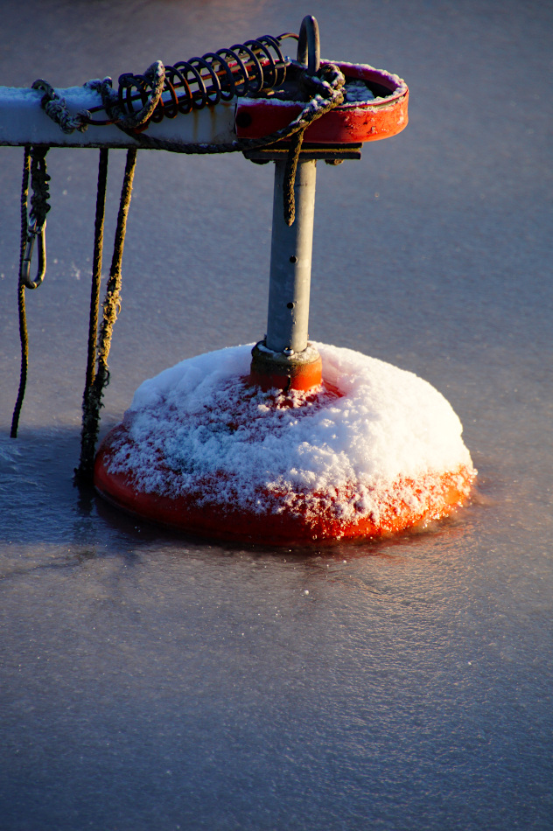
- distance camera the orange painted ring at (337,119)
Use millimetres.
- The camera is 1051mm from the orange painted ring at (337,119).
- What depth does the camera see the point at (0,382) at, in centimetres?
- It's roughly 140.9cm from the lens.
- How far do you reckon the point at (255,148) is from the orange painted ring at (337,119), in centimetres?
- It comes to 7.4cm.
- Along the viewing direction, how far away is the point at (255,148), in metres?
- It's roughly 1.057m from the lens.
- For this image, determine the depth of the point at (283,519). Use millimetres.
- The camera is 1092mm from the point at (283,519).
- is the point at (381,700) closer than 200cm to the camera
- yes
